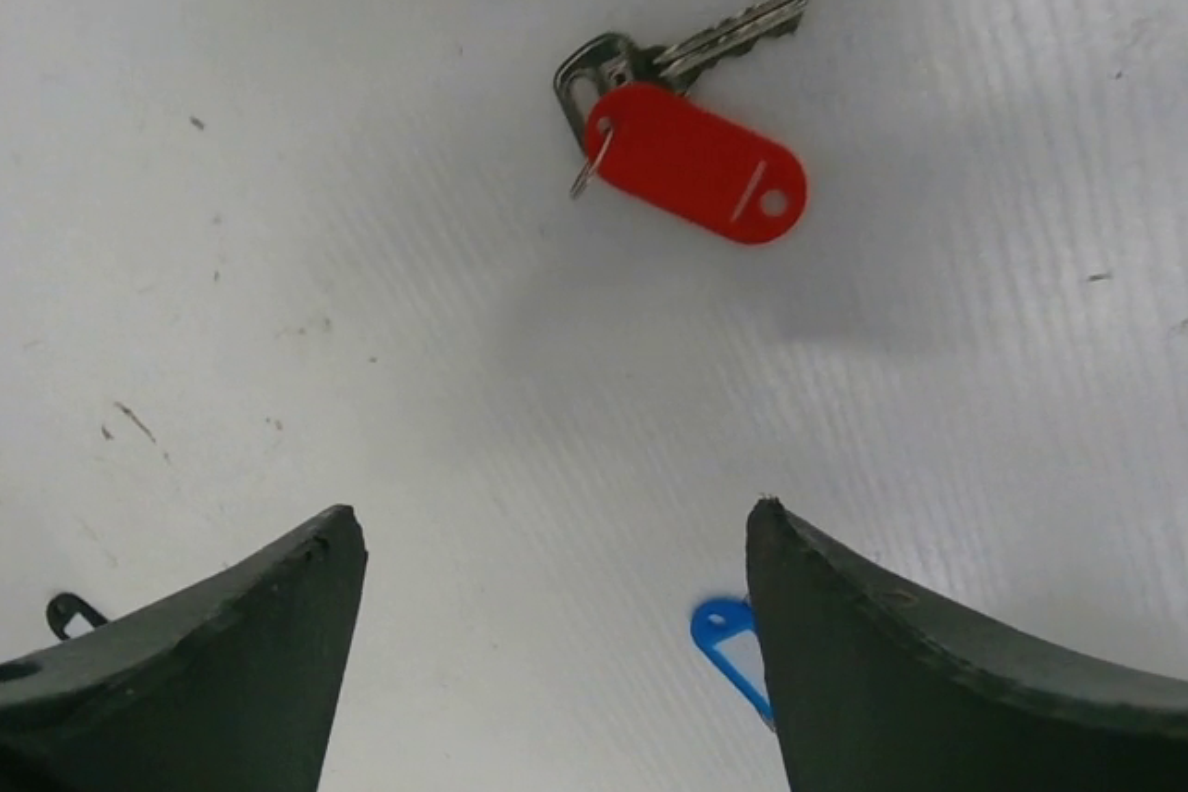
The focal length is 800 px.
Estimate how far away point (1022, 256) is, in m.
0.159
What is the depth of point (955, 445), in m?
0.182
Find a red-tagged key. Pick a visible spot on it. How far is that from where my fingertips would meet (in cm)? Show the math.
Where the fingertips would meet: pixel (553, 517), depth ≈ 14.9 cm
Red-tagged key: pixel (693, 163), depth ≈ 16.6 cm
Forward = object depth − fingertip depth = 16.6 − 14.9 = 1.7 cm
Right of the fingertips ≈ 2.9 cm
Down from the fingertips ≈ -7.1 cm
Total distance = √(forward² + right² + down²) = √(1.7² + 2.9² + (-7.1)²) = 7.9 cm
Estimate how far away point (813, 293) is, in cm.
17.5
